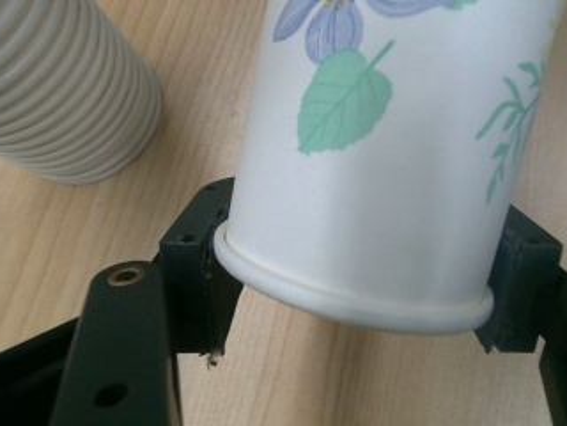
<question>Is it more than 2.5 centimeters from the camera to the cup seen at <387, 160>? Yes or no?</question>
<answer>Yes.</answer>
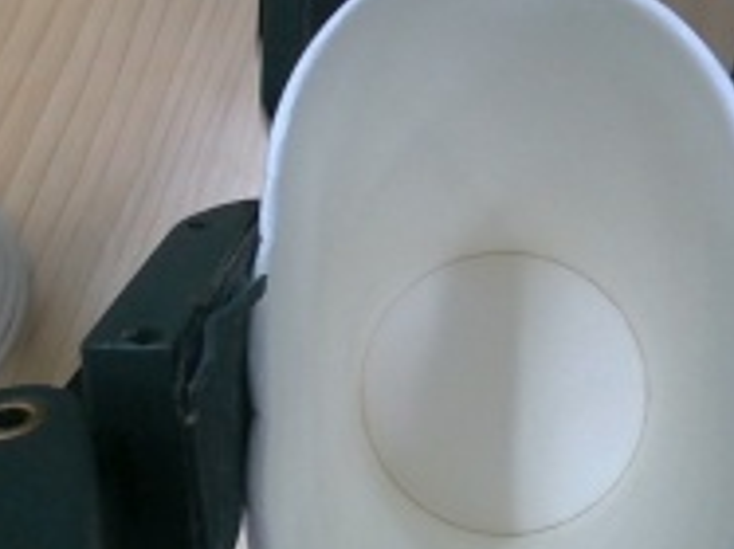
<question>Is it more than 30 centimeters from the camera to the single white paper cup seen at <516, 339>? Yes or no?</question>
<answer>No.</answer>
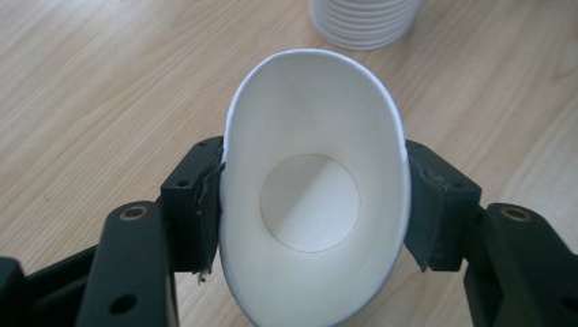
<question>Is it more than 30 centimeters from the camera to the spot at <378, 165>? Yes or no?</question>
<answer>No.</answer>
